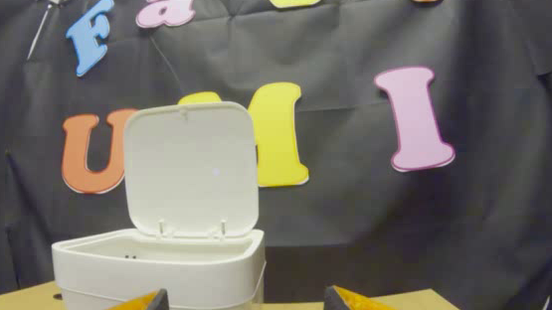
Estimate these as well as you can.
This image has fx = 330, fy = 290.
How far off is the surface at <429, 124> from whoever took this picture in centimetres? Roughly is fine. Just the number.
72
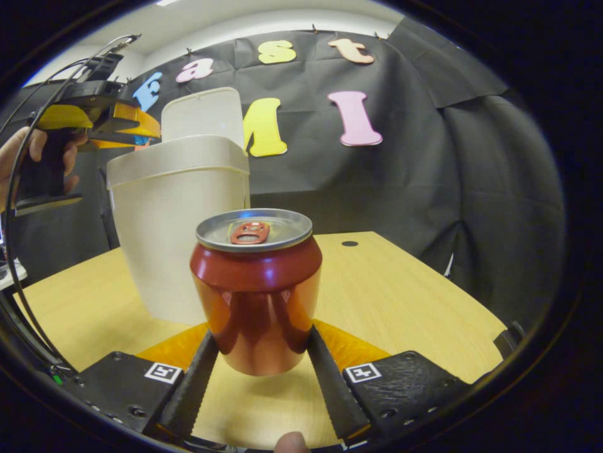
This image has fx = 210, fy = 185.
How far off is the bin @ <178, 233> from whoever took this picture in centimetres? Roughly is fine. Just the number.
21
